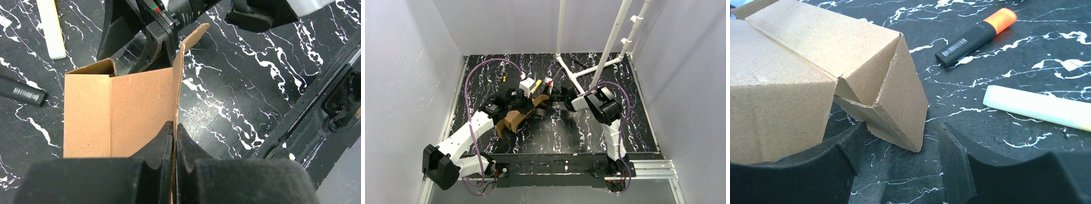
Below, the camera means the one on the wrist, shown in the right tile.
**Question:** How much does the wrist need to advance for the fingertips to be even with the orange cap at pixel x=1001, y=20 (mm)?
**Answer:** 133 millimeters in the pointing direction.

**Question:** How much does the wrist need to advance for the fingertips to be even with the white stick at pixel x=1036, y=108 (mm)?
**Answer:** 16 millimeters in the pointing direction.

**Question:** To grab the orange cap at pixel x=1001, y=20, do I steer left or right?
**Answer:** Looks like right.

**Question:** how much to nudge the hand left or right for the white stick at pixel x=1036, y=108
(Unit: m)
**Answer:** I'd say 0.119 meters right.

